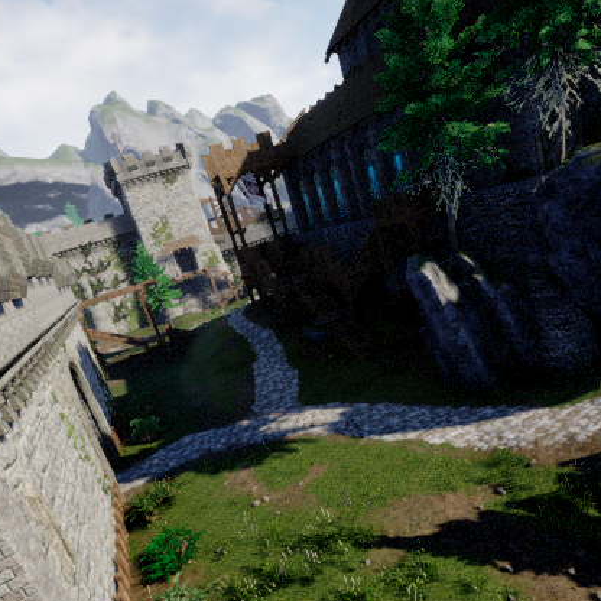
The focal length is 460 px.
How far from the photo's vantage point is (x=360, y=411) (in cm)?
2206

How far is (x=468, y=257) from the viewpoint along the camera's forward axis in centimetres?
2119

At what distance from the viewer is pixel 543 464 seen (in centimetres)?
1392

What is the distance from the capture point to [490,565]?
10.9 meters

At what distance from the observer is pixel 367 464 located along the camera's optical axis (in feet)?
56.6

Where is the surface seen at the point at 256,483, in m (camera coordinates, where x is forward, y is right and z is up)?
(18.27, -1.80, -7.61)

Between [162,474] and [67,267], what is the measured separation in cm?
1800

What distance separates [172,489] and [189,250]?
178ft

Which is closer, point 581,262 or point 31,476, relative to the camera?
point 31,476

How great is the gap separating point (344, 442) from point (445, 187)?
11.9 metres

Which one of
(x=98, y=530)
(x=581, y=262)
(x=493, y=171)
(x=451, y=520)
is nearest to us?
(x=451, y=520)

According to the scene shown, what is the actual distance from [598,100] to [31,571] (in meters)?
24.7

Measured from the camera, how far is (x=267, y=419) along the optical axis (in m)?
24.3

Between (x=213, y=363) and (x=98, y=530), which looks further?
(x=213, y=363)

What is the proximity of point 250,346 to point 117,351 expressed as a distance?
30.5 meters

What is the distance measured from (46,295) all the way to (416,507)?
1808cm

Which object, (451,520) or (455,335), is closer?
(451,520)

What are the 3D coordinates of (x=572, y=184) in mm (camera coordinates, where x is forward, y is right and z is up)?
(16125, 9204, 3789)

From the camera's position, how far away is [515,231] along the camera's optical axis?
21273mm

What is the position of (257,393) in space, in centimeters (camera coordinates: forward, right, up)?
(2771, -257, -584)

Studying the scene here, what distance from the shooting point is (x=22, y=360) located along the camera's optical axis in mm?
12386

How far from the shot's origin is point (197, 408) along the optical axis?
94.6 feet

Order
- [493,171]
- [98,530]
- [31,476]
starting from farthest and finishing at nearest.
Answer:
[493,171], [98,530], [31,476]
